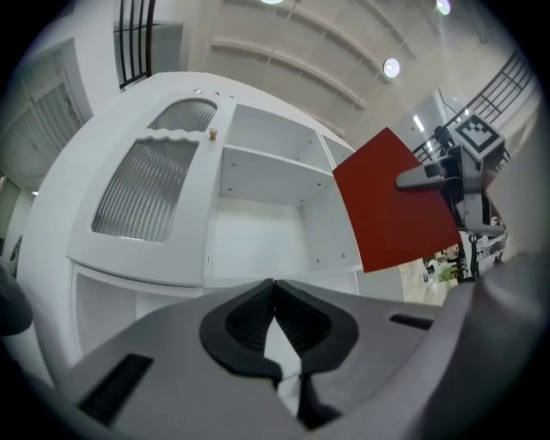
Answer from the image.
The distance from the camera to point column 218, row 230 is 17.9 inches.
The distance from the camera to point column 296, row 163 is 15.0 inches.
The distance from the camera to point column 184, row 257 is 6.7 inches.
